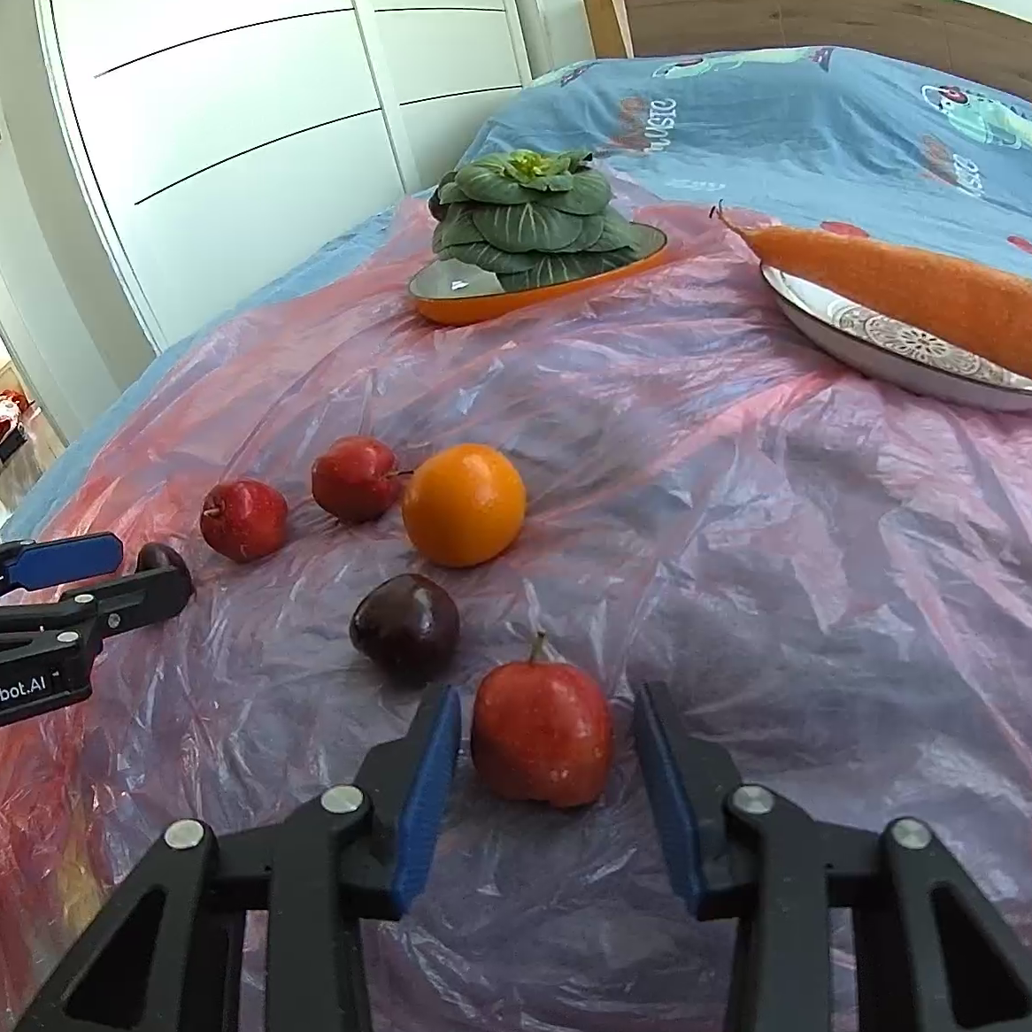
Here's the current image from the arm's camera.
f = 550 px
**The small red apple: how wide?**
Looks like 3 cm.

**Say the depth of the small red apple.**
10 cm from the camera.

